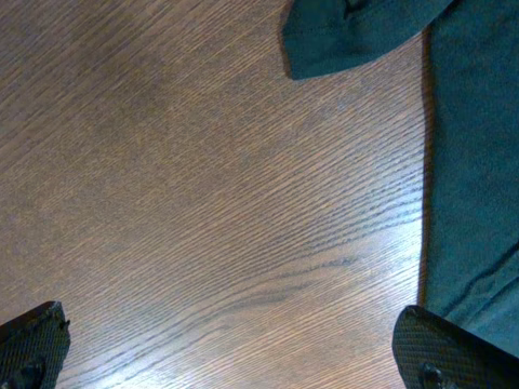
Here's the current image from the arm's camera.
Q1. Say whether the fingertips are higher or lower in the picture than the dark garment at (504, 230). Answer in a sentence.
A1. The fingertips are lower in the picture.

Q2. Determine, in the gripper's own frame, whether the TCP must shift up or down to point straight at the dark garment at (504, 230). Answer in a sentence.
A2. You'd move down.

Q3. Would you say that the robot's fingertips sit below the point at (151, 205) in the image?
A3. Yes.

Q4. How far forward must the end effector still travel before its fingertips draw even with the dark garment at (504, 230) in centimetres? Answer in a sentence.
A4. That'd be 10.7 centimeters.

